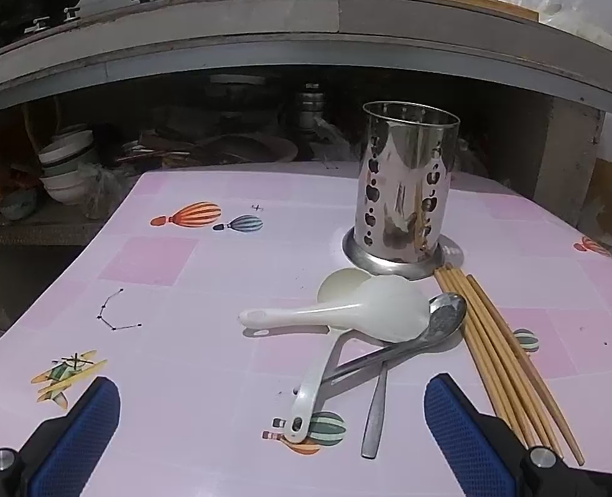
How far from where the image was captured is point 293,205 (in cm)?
54.0

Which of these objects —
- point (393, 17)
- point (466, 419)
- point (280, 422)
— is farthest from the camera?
point (393, 17)

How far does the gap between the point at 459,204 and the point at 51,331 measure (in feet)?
1.870

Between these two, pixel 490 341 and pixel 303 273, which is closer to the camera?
pixel 490 341

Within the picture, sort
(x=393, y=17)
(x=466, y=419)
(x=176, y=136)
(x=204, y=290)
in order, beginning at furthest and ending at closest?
(x=176, y=136) > (x=393, y=17) > (x=204, y=290) > (x=466, y=419)

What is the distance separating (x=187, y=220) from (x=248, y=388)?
0.965 ft

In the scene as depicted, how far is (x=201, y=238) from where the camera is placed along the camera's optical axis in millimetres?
465

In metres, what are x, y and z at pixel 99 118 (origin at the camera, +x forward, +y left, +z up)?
(1.082, 0.669, 0.443)

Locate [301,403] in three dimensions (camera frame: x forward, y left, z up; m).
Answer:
(0.248, 0.002, -0.106)

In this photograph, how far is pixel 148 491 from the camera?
19.2 cm

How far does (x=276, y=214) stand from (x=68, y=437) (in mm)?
458

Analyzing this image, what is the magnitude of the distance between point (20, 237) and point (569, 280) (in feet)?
3.694

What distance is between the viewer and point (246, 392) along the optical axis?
274 millimetres

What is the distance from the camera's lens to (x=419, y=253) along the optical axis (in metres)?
0.402

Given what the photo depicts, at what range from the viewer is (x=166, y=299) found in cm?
36.6

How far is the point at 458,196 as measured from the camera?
0.588 m

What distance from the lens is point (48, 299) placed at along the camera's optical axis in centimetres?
35.3

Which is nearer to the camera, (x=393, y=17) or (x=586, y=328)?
(x=586, y=328)

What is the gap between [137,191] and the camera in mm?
567

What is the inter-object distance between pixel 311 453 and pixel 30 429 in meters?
0.211

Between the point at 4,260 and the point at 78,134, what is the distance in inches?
17.92

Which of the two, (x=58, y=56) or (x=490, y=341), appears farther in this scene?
(x=58, y=56)

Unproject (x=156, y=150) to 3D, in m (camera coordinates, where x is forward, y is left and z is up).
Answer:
(0.773, 0.323, 0.221)
